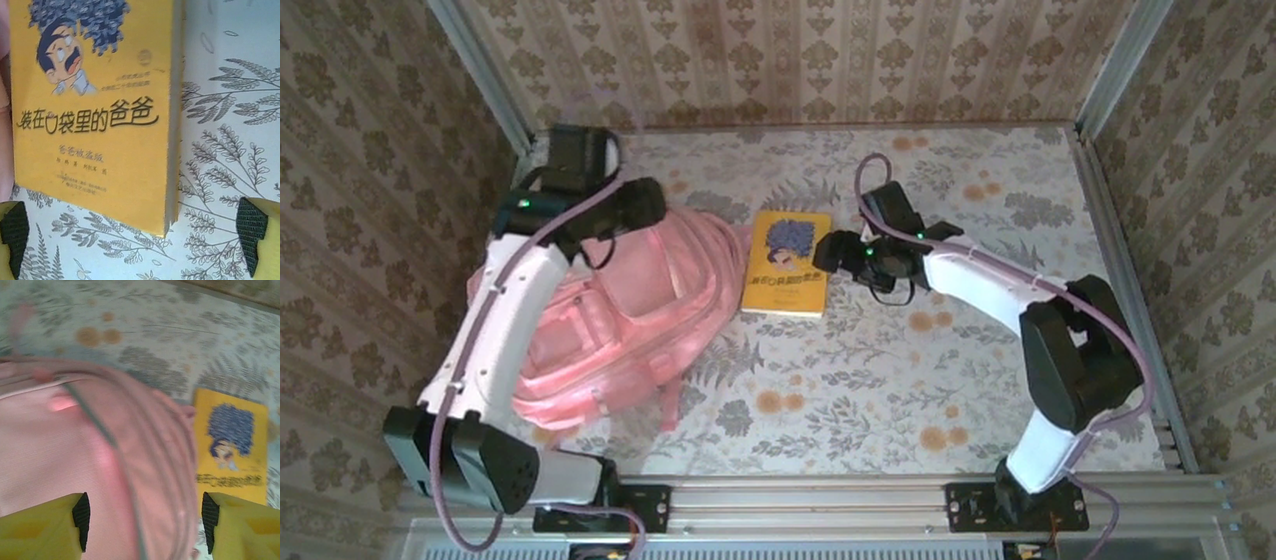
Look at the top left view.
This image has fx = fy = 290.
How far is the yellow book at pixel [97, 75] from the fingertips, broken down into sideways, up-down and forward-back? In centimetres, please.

Approximately 2.0 cm left, 1.1 cm up and 10.4 cm forward.

